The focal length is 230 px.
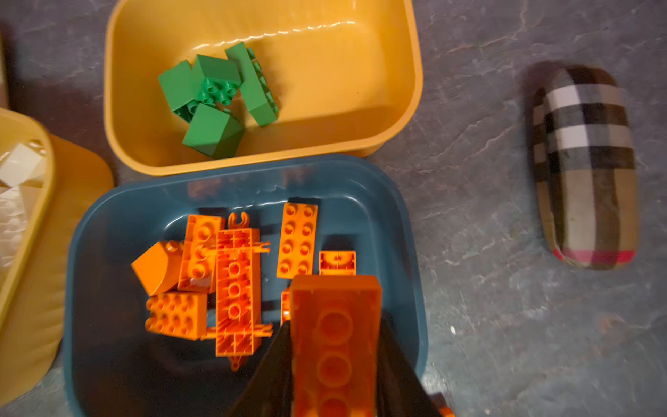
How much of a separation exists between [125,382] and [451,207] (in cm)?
30.3

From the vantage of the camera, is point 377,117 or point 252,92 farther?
point 377,117

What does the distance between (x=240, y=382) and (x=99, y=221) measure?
16.1 centimetres

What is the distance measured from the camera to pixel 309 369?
8.0 cm

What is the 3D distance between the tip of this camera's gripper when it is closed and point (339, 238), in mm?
126

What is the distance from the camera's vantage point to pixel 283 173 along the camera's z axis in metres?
0.175

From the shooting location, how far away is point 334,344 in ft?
0.257

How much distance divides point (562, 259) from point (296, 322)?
238 millimetres

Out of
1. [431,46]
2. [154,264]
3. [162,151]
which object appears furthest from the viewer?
[431,46]

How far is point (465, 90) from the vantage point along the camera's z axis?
0.766 ft

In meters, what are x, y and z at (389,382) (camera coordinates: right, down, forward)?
(0.019, 0.051, 0.072)

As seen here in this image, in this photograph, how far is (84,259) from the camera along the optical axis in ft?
0.562

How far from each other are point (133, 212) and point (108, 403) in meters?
0.127

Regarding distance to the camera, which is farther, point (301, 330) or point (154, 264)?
point (154, 264)

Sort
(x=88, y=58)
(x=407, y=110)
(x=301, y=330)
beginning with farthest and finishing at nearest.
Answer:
(x=88, y=58) → (x=407, y=110) → (x=301, y=330)

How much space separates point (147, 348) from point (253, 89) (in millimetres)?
235

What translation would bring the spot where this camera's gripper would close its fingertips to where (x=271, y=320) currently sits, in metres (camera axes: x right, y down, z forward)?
(-0.053, 0.048, 0.119)

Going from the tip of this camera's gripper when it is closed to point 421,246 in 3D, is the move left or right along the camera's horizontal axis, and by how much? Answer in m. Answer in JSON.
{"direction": "right", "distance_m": 0.086}

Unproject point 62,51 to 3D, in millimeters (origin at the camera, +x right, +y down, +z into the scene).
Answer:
(-310, -165, 270)

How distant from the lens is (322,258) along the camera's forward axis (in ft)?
0.674

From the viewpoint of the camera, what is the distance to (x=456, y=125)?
22.9cm

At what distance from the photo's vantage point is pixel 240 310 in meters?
0.194

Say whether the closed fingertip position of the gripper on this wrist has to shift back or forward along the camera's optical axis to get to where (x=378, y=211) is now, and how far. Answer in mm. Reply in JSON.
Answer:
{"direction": "forward", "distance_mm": 109}

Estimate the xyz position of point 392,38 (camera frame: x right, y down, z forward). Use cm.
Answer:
(5.7, -13.8, 20.8)

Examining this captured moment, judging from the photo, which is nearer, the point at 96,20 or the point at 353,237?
the point at 353,237

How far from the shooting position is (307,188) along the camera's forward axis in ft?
0.686
